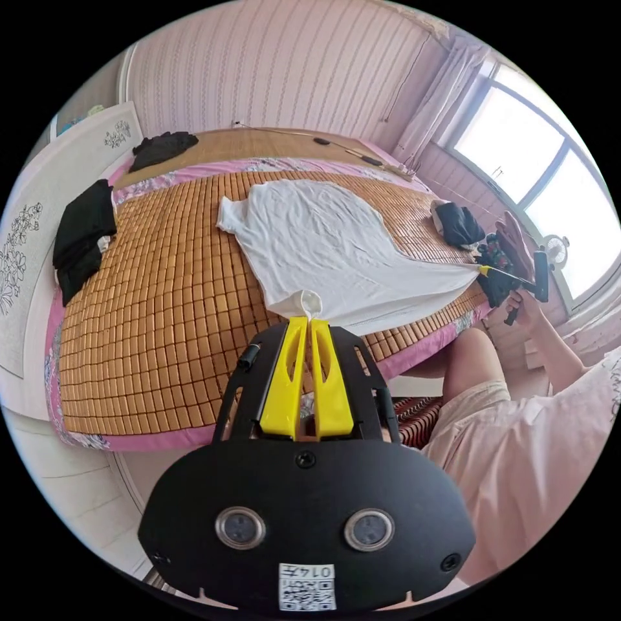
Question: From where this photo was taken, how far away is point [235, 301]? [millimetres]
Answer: Approx. 347 mm.

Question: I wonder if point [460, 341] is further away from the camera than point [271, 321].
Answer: Yes.

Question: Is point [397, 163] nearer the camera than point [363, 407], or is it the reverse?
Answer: Point [363, 407].

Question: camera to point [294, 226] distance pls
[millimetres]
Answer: Approx. 449 mm.

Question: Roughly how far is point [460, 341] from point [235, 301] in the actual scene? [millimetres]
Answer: Approx. 646 mm.

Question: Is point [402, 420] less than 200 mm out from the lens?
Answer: No.

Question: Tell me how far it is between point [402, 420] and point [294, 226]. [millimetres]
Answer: Approx. 571 mm.

